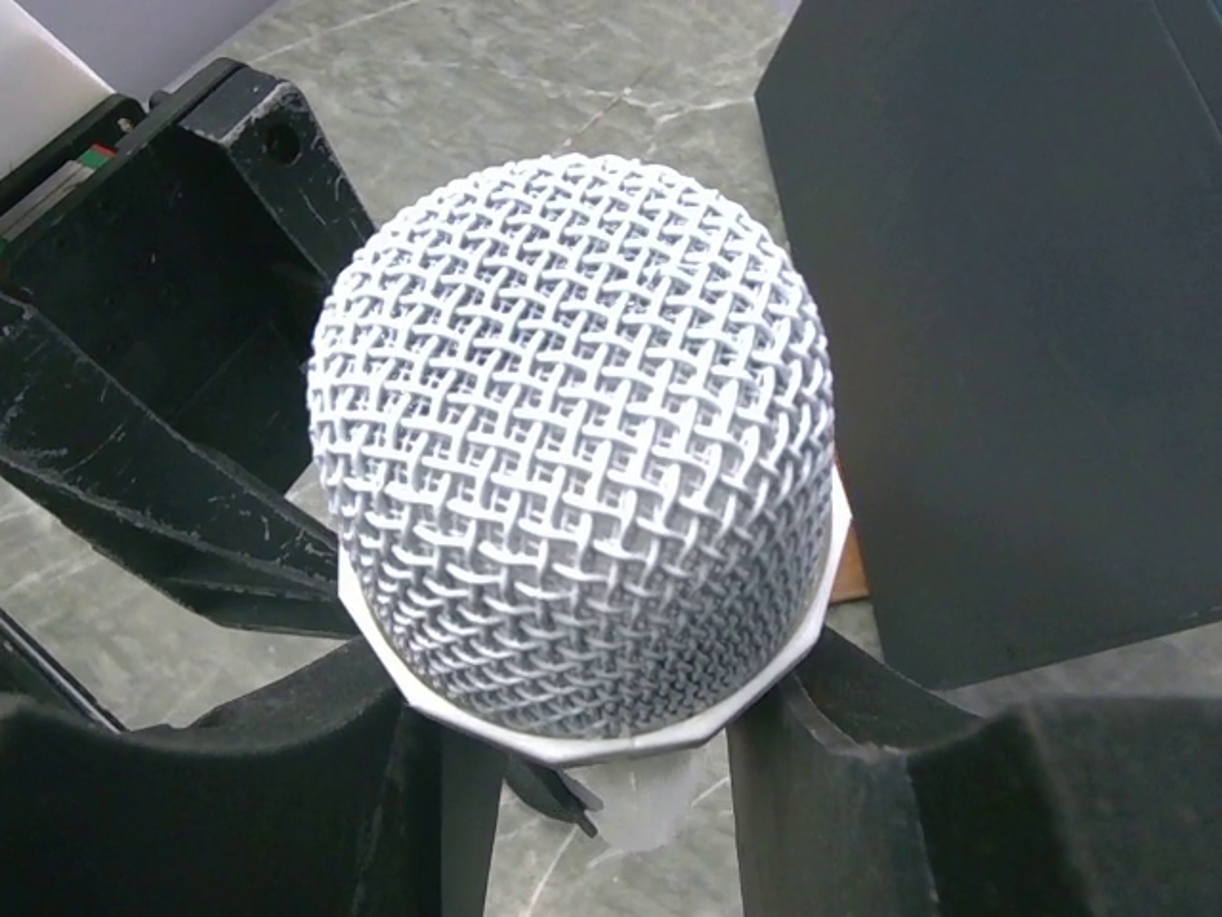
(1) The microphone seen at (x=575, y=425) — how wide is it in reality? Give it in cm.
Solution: ~5.7 cm
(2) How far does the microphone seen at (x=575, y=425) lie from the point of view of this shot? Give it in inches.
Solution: ~2.6 in
